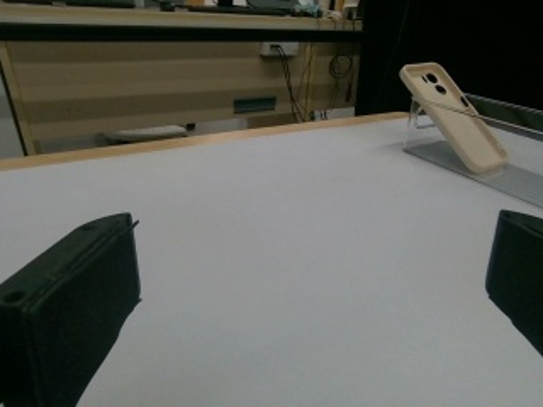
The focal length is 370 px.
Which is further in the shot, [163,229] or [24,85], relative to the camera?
[24,85]

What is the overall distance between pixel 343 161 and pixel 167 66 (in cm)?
117.1

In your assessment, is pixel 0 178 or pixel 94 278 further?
pixel 0 178

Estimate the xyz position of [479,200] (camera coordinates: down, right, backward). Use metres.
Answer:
(-0.003, 0.215, -0.378)

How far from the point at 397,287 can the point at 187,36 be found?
106.4cm

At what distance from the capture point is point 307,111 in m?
1.813

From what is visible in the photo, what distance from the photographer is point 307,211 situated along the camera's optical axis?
1.126ft

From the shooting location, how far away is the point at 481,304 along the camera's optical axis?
241 millimetres

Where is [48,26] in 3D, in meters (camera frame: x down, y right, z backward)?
(-0.448, -0.564, -0.927)

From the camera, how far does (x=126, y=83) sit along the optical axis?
1.368m

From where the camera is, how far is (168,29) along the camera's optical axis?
3.488 ft

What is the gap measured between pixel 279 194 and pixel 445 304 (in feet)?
0.608

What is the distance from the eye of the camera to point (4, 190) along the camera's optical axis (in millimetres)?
349

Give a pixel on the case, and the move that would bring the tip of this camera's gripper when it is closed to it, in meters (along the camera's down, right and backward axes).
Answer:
(457, 119), offset (-0.114, 0.225, -0.350)

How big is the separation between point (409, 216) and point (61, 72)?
1321mm

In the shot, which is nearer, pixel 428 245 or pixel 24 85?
pixel 428 245

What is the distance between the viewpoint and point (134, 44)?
131.9 centimetres

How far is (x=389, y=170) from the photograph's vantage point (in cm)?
43.8
